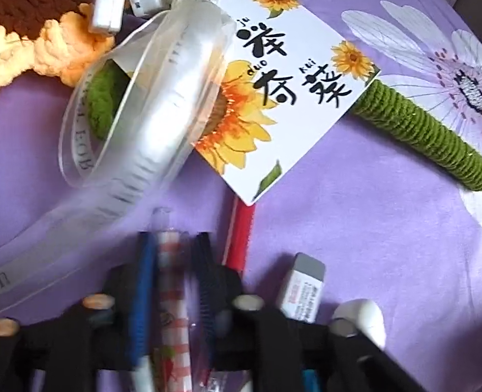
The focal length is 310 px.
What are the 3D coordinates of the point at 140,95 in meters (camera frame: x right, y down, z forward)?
(-0.031, -0.032, 0.090)

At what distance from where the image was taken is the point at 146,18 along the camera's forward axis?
5.01 inches

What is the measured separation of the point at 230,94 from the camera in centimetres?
12.6

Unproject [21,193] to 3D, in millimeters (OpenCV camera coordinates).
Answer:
(-102, 1, 121)

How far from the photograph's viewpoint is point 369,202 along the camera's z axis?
5.99 inches

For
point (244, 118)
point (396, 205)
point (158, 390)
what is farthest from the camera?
point (396, 205)

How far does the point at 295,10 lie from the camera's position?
15.0 centimetres

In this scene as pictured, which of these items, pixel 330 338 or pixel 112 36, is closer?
pixel 330 338

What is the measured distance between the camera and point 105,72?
114mm

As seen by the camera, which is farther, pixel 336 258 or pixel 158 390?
pixel 336 258

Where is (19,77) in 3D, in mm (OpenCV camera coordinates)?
(-133, -71, 145)

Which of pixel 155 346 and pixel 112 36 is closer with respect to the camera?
pixel 155 346

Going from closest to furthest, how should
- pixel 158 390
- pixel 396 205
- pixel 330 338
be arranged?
pixel 330 338
pixel 158 390
pixel 396 205

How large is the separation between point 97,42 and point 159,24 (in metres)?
0.056

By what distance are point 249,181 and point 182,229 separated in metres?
0.036

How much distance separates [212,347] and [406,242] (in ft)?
0.391

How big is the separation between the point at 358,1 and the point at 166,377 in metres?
0.309

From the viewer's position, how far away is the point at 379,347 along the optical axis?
0.068 metres

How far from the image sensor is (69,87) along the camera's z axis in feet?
0.485

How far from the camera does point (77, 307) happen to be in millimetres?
73

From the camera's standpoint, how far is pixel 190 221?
0.132m

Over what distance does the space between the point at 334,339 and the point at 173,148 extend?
0.076 m

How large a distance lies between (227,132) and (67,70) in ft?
0.293
